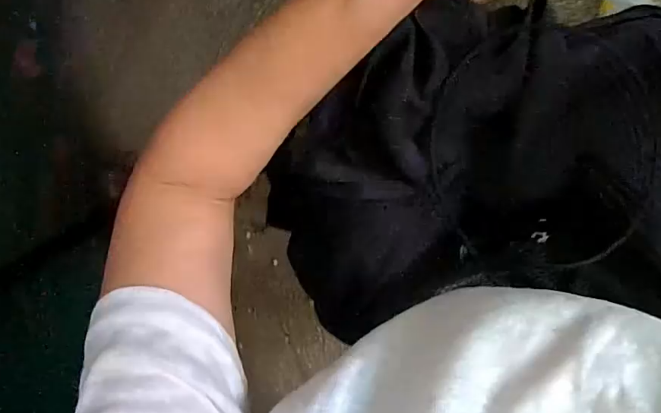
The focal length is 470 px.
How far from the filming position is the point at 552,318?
0.683ft

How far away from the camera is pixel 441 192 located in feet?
1.123

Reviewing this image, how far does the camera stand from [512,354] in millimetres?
197

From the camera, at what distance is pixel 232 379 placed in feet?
0.655
